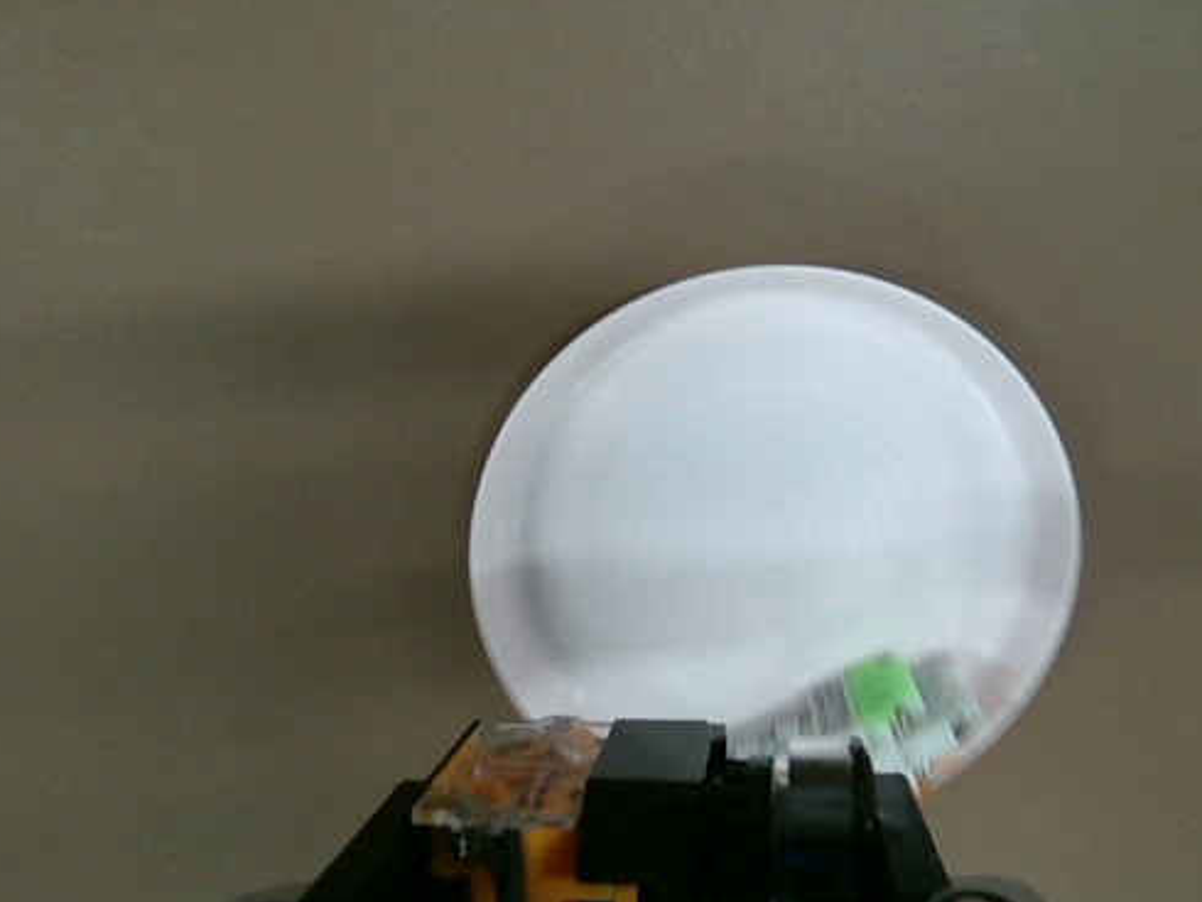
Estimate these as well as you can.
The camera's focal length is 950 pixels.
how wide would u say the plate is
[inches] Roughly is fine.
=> 7
